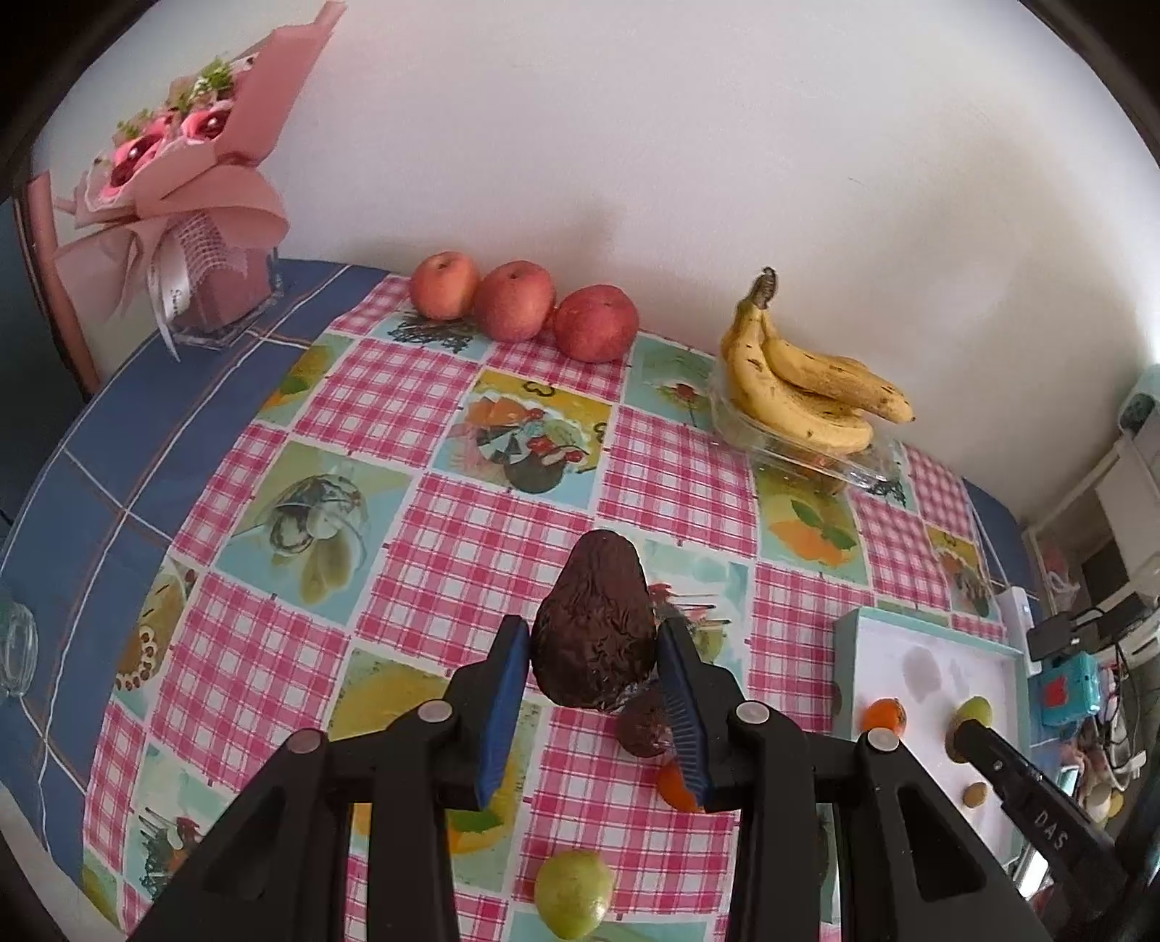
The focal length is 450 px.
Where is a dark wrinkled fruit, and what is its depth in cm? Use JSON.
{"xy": [594, 632], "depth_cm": 11.1}
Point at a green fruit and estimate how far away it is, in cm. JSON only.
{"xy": [573, 881], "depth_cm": 15.2}
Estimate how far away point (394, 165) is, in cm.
33.3
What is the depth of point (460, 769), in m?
0.064
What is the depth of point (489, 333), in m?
0.376
